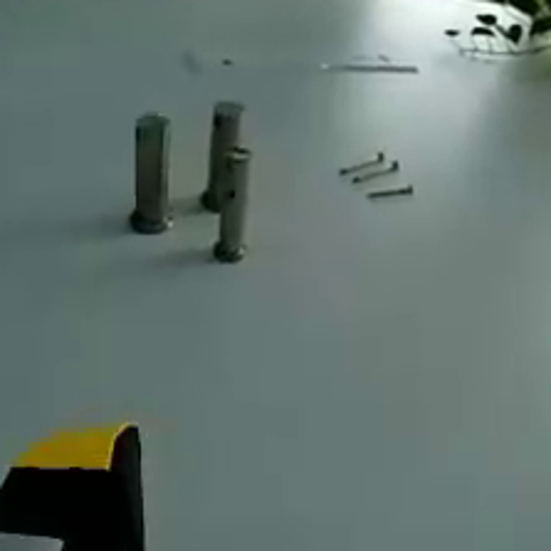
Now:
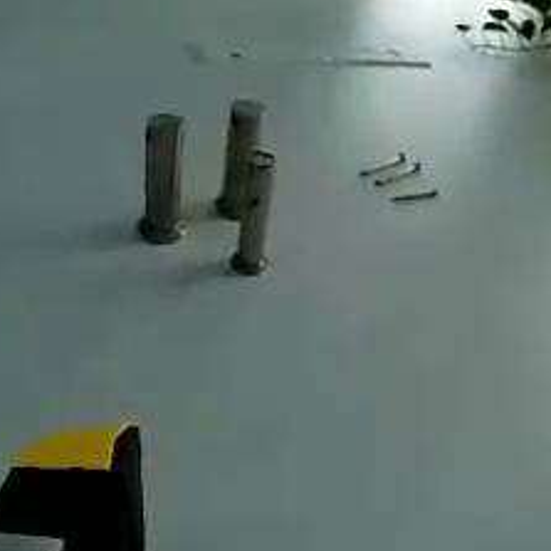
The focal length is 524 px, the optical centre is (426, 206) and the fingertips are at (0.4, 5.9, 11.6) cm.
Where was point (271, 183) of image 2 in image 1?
[247, 176]
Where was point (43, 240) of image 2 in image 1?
[41, 233]
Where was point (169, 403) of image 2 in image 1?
[157, 391]
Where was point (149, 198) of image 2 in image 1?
[138, 193]
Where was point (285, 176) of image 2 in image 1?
[258, 169]
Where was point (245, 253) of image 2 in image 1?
[226, 242]
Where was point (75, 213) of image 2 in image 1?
[68, 211]
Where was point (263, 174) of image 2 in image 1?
[238, 168]
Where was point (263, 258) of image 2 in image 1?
[242, 246]
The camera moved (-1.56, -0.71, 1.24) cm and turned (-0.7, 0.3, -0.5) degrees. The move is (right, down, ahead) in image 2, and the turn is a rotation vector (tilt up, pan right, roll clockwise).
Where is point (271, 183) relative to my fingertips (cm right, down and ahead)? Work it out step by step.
In image 1: (247, 176)
Lens distortion: too large to triangulate
Depth by eye ≈ 23.1 cm
Right of the camera ≈ -7.0 cm
Down from the camera ≈ -1.1 cm
From the fingertips = (right, down, depth) − fingertips = (-7.0, -1.1, 23.1) − (0.4, 5.9, 11.6) = (-7.4, -7.0, 11.5) cm
Would the fingertips close on that exact spot? no
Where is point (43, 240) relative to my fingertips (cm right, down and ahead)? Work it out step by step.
In image 1: (41, 233)
Lens distortion: too large to triangulate
Depth by eye ≈ 21.6 cm
Right of the camera ≈ -19.7 cm
Down from the camera ≈ 1.7 cm
From the fingertips = (right, down, depth) − fingertips = (-19.7, 1.7, 21.6) − (0.4, 5.9, 11.6) = (-20.1, -4.2, 10.0) cm
Would the fingertips close on that exact spot? no
